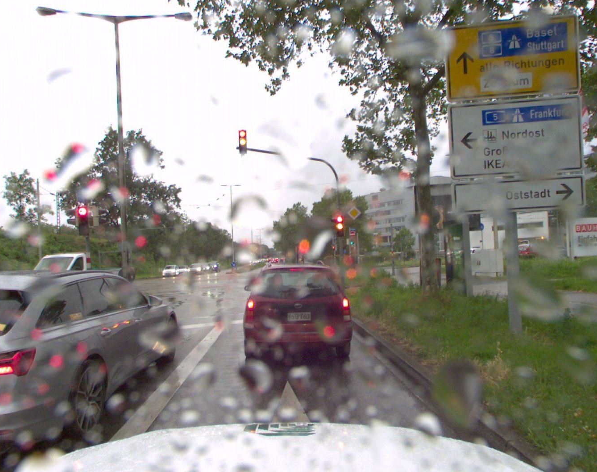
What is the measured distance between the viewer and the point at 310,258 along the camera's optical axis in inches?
247

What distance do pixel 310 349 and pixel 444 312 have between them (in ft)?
14.2

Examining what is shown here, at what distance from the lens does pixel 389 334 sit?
7878 mm

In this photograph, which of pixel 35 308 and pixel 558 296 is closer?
pixel 35 308

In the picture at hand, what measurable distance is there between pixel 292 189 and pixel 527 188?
10687 millimetres

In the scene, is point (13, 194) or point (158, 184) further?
point (158, 184)

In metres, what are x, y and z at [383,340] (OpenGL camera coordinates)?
(1.41, -1.73, -7.29)

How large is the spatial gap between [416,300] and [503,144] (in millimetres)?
4685

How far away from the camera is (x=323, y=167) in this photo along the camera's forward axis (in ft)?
55.4

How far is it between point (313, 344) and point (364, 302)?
19.6ft

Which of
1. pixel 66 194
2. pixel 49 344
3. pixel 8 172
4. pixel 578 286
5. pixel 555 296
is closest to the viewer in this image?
pixel 49 344

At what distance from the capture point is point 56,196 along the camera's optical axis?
62386mm

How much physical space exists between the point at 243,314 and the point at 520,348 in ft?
13.1

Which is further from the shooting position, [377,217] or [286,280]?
[377,217]

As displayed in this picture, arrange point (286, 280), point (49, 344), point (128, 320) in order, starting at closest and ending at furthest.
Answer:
point (49, 344) → point (128, 320) → point (286, 280)

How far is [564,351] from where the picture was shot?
5732 millimetres

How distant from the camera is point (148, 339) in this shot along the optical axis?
5.46 metres

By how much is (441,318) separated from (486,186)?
2781 mm

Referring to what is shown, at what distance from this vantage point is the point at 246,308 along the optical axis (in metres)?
6.16

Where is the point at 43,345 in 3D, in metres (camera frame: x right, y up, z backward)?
(-1.89, -0.80, -3.05)

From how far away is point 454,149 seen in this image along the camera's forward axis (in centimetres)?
705

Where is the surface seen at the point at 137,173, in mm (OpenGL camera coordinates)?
(-24306, 9179, -64345)

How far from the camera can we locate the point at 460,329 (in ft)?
23.7
